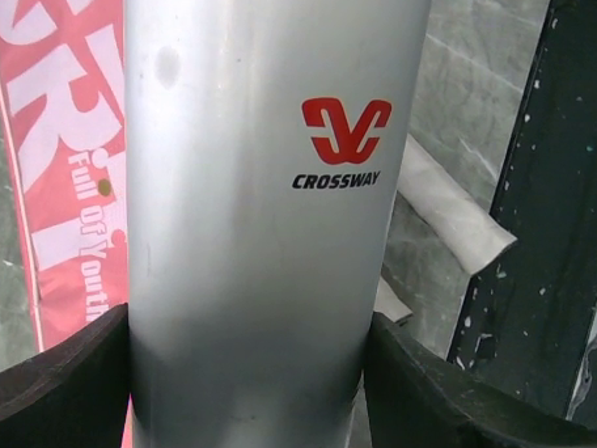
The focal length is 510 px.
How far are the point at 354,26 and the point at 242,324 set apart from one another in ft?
0.192

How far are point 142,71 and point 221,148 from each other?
0.022 metres

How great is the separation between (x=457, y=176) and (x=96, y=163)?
0.744 ft

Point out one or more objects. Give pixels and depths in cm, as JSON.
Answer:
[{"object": "white tube", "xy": [265, 142], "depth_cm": 9.1}]

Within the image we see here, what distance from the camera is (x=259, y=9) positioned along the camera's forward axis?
0.277 feet

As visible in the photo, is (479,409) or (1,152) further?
(1,152)

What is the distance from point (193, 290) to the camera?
0.332ft

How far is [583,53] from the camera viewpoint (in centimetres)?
30.2

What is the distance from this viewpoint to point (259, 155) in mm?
92

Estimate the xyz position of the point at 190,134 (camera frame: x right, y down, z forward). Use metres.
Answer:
(-0.019, -0.016, 0.093)

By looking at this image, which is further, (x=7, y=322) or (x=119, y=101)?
(x=7, y=322)

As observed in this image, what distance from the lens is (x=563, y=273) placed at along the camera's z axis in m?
0.279

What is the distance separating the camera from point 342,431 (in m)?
0.130

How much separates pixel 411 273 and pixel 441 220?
0.037 metres

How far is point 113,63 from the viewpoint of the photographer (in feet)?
1.108

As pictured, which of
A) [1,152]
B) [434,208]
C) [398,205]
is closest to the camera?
[434,208]

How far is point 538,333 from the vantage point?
10.83 inches

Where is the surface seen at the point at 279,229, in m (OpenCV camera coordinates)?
(-0.004, 0.001, 0.097)
